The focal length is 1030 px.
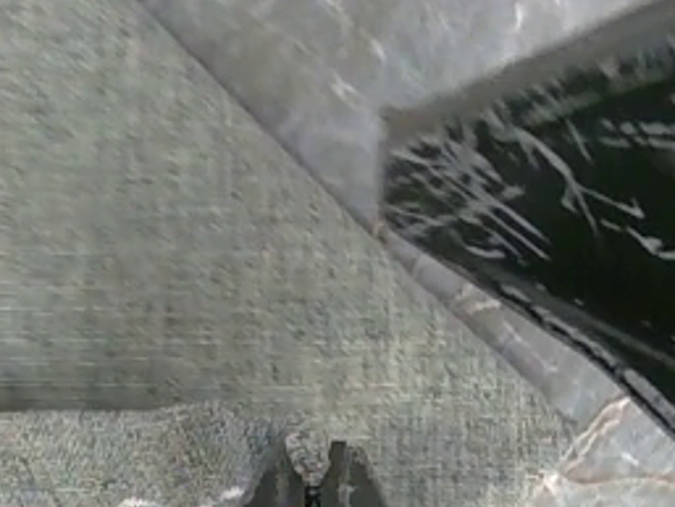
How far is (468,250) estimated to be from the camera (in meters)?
0.102

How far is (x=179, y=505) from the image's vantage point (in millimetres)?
198

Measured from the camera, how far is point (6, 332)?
0.203 metres

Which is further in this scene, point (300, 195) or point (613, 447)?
point (613, 447)

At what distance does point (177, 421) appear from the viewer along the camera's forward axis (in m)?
0.200

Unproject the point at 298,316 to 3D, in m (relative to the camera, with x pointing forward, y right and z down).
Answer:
(0.203, -0.008, 0.013)

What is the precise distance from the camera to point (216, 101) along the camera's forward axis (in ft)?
0.681

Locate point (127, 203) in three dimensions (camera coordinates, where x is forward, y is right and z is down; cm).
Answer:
(20.4, -4.1, -1.0)

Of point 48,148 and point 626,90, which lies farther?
point 48,148

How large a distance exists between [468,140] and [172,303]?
0.394 feet

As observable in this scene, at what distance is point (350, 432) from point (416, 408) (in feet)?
0.047

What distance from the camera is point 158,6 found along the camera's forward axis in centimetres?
21.9

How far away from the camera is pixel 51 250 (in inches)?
8.04

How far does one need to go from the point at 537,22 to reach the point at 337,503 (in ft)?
0.502

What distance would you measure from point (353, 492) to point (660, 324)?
4.7cm

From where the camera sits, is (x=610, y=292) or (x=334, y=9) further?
(x=334, y=9)

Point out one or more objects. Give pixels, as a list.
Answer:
- napkin (311, 468)

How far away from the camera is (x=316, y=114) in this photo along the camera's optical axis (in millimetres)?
225
